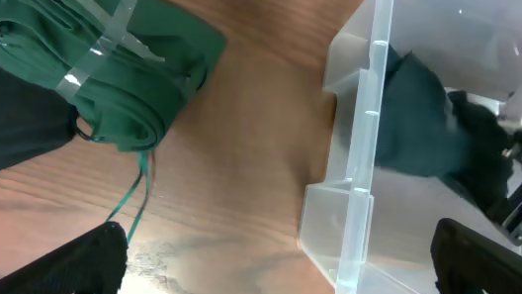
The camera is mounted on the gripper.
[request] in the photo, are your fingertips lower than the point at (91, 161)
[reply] Yes.
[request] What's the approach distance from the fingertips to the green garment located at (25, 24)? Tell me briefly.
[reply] Approx. 14.9 centimetres.
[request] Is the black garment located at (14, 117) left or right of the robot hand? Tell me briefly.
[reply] Left, that's it.
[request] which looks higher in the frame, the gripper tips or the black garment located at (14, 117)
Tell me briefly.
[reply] In the frame, the black garment located at (14, 117) appears higher than the gripper tips.
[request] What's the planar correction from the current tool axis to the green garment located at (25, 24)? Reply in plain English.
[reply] 16.5 centimetres to the left and 3.8 centimetres up, then it's aligned.
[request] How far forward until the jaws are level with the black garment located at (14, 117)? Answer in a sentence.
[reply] The black garment located at (14, 117) is 15.0 centimetres ahead.
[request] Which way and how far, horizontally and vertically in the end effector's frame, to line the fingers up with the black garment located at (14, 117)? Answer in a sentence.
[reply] The sideways and vertical offset from the gripper's axis to the black garment located at (14, 117) is 19.8 centimetres to the left and 3.1 centimetres down.
